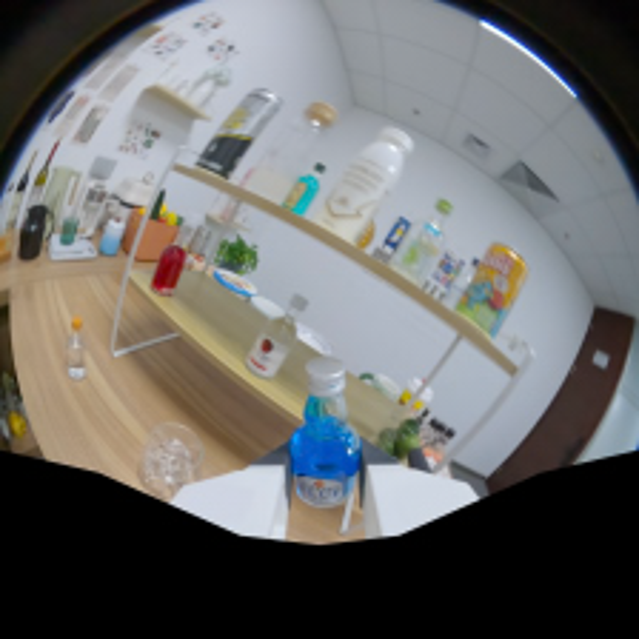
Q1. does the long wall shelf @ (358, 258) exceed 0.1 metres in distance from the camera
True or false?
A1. True.

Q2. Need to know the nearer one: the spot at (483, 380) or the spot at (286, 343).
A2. The spot at (286, 343).

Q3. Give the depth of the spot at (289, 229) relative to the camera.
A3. Approx. 2.08 metres.

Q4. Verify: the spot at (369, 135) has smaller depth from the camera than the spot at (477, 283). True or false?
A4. False.

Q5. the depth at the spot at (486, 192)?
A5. Approx. 1.65 metres.

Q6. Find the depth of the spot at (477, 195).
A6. Approx. 1.68 metres.

